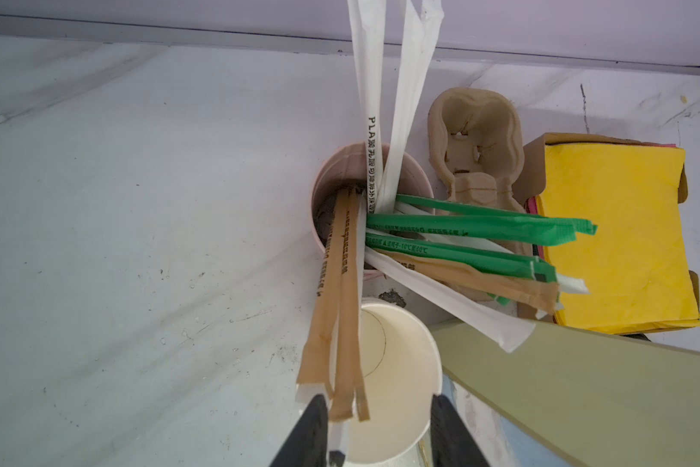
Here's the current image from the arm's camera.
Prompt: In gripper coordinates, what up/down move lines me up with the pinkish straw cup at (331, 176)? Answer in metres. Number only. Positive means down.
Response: -0.031

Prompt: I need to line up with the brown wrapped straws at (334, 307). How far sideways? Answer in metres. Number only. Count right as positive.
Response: -0.021

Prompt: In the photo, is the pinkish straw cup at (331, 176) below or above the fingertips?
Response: above

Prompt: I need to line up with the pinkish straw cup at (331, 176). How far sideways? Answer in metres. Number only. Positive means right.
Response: -0.039

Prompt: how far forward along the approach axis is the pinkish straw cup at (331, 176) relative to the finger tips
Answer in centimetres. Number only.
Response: 17.2

